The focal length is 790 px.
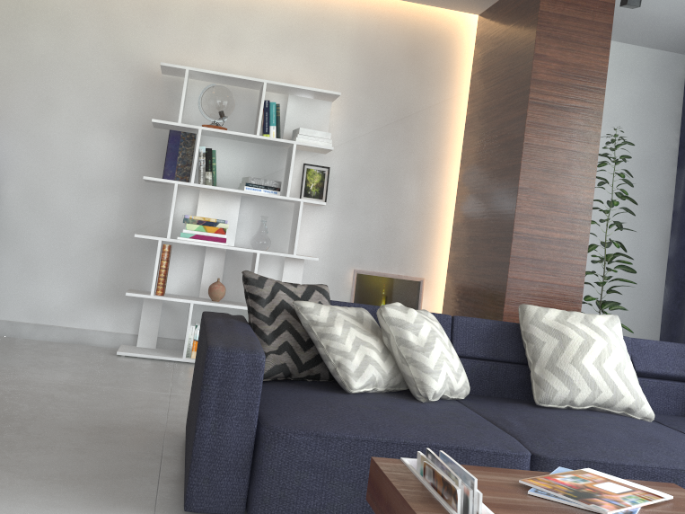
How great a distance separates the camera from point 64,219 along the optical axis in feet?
16.6

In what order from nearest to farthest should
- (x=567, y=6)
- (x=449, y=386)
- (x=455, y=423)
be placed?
(x=455, y=423)
(x=449, y=386)
(x=567, y=6)

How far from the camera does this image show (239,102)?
5.23 metres

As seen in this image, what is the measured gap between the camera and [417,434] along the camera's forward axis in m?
2.41

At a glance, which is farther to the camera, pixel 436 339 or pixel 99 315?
pixel 99 315

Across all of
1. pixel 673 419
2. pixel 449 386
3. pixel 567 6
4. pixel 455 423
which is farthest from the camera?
pixel 567 6

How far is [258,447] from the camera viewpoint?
2327 millimetres

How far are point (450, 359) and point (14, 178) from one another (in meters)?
3.28

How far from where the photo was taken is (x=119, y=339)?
5.14 meters

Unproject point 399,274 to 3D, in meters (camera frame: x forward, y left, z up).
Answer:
(5.48, -0.39, -0.12)

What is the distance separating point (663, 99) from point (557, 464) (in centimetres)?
405

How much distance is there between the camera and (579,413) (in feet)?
9.99

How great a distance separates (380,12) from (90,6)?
6.36ft

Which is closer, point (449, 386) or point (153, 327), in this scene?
point (449, 386)

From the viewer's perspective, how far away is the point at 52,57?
500 centimetres

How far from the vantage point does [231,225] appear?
17.1ft

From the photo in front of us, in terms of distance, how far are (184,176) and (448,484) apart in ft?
12.0

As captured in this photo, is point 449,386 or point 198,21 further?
point 198,21

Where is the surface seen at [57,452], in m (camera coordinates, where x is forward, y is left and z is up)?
(2.78, 0.98, -0.67)

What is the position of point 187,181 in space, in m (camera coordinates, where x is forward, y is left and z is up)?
(4.96, 0.98, 0.48)

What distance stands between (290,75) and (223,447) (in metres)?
3.48

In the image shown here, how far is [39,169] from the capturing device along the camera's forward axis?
5.01 metres

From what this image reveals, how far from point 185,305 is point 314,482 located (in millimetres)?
3088
